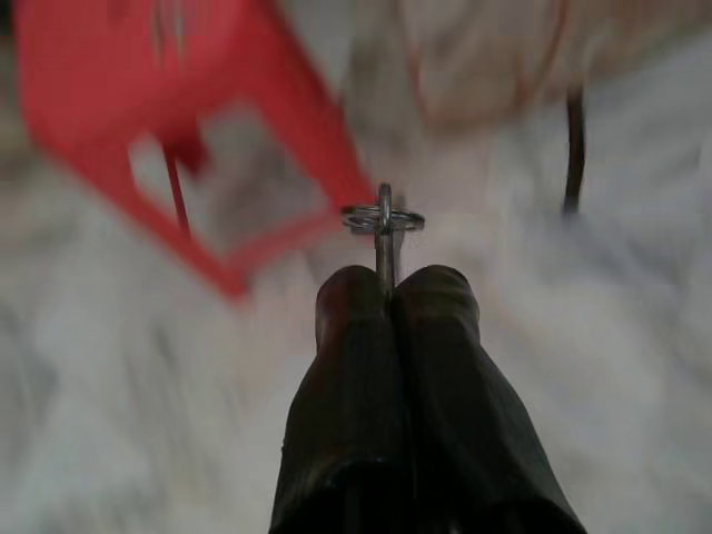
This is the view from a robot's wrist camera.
The surface at column 144, row 37 and the surface at column 106, row 359 sit about 65.0 cm from each other.
The depth of the surface at column 223, row 327 is 83.4 cm.
Out of the surface at column 106, row 359 and the surface at column 144, row 37, the one further from the camera is the surface at column 106, row 359.
The depth of the surface at column 635, row 194 is 76.8 cm.
The surface at column 109, row 514 sits deeper in the scene than the surface at column 171, row 106, by 35.8 cm.
